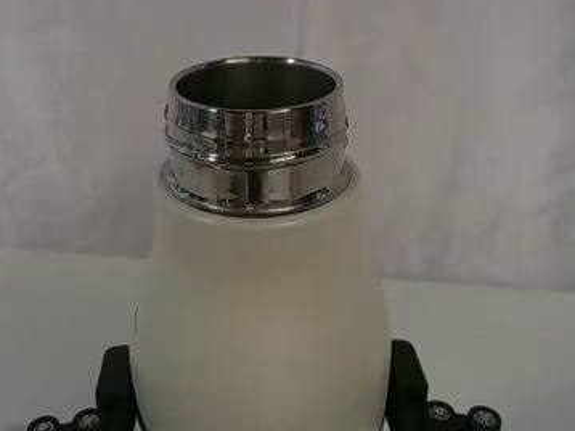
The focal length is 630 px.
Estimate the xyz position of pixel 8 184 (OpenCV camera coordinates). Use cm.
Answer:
(-24.4, -2.7, 53.6)

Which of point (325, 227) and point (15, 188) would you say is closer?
point (325, 227)

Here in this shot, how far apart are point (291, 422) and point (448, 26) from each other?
1.136ft

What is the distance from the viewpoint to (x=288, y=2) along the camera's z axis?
430mm

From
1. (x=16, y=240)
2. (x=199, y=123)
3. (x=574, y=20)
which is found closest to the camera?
(x=199, y=123)

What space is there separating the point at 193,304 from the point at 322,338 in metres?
0.03

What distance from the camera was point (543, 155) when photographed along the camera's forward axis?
1.527 feet

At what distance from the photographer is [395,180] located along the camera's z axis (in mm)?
487

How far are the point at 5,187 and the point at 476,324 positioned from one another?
0.40 meters

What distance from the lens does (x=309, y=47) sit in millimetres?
444

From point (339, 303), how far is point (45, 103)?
0.42 m

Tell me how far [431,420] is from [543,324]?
0.920ft

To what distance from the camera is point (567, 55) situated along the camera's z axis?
43.0 cm

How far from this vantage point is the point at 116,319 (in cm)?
41.3

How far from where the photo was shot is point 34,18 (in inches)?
18.09

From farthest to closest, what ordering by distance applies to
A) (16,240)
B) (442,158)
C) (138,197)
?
(16,240) > (138,197) > (442,158)

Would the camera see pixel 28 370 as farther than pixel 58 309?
No

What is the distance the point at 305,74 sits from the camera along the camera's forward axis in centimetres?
15.4

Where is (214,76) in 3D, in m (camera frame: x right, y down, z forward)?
(-0.018, -0.035, 0.154)

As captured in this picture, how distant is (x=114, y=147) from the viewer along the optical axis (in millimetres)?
506

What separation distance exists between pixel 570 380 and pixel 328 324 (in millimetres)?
276

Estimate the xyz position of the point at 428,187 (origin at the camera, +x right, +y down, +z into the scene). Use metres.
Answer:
(0.105, -0.022, 0.486)
